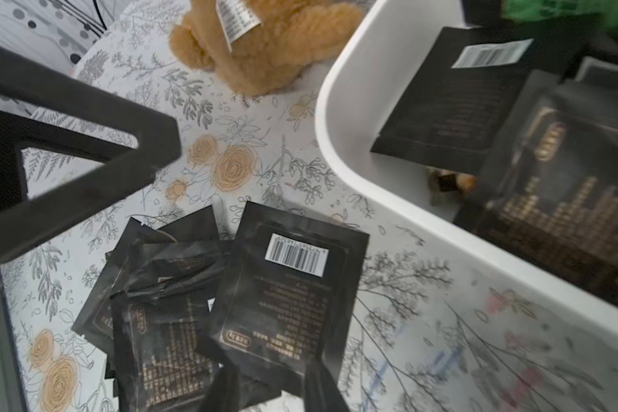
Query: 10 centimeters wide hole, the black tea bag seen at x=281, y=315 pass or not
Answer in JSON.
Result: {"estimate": true}
